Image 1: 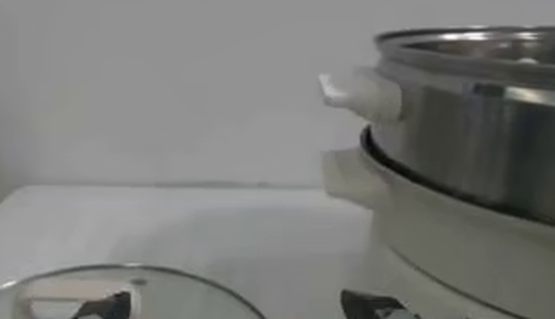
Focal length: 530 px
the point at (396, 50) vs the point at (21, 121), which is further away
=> the point at (21, 121)
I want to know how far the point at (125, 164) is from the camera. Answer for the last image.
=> 68.6 cm
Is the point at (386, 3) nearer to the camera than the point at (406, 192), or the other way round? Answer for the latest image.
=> the point at (406, 192)
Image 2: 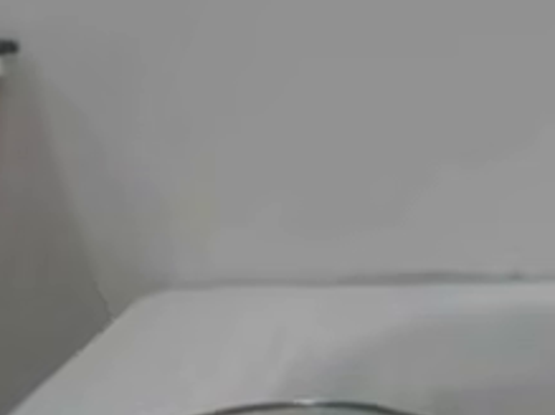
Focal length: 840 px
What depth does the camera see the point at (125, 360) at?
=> 63.9 cm
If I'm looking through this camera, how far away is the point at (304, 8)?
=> 69.1 cm
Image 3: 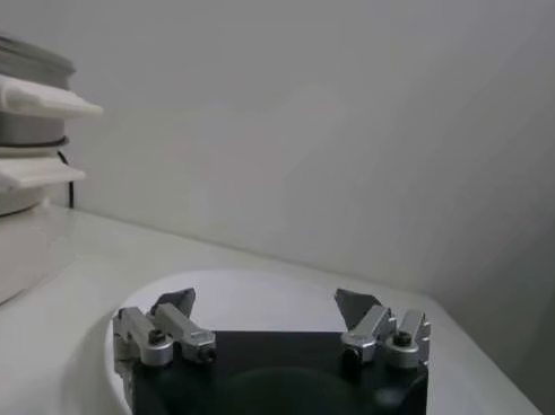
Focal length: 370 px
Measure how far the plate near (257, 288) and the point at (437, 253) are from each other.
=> 33.0 cm
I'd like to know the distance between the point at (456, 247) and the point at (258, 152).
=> 34.7 cm
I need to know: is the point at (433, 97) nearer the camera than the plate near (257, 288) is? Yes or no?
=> no
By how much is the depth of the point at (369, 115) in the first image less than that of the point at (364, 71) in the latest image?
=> 22.5 cm
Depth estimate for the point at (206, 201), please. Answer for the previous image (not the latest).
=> 75.8 cm
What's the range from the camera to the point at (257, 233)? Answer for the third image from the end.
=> 57.0 cm
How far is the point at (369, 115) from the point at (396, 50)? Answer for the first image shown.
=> 4.1 cm
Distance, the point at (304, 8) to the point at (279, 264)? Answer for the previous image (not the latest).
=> 22.0 cm
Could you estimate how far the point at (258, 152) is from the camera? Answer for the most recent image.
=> 58.4 cm
